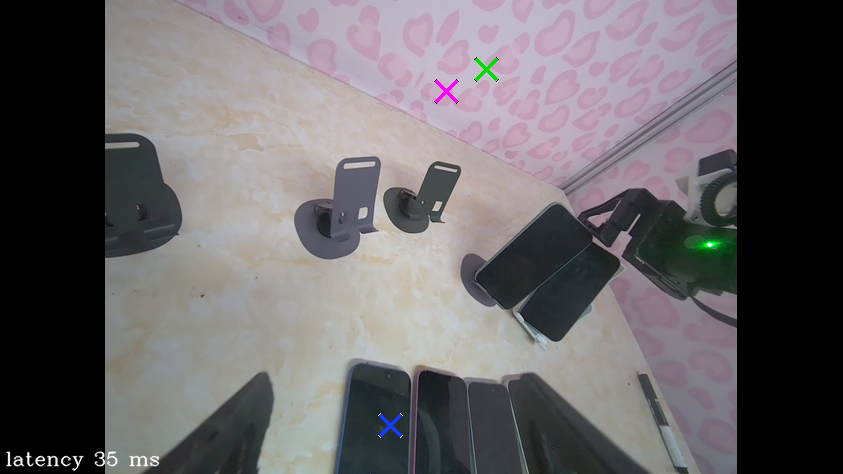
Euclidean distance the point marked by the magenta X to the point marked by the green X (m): 0.088
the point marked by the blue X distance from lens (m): 0.262
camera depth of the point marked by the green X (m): 0.570
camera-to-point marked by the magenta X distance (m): 0.591
